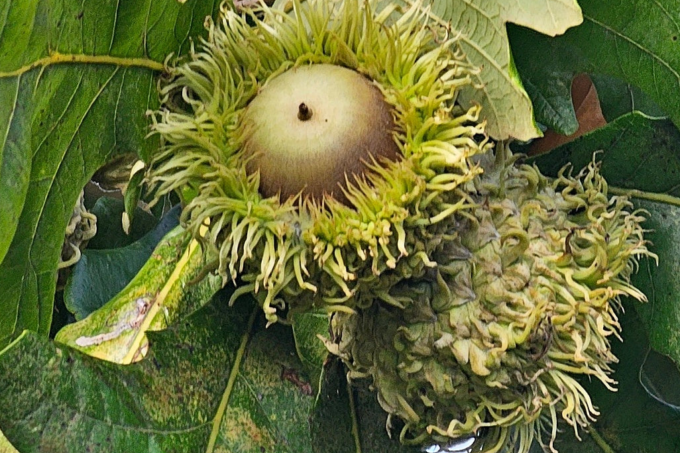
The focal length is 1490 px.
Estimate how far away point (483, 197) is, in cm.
23.3
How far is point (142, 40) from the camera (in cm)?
23.4
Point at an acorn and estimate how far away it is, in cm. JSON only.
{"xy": [319, 147], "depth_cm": 22.3}
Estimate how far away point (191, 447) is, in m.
0.233
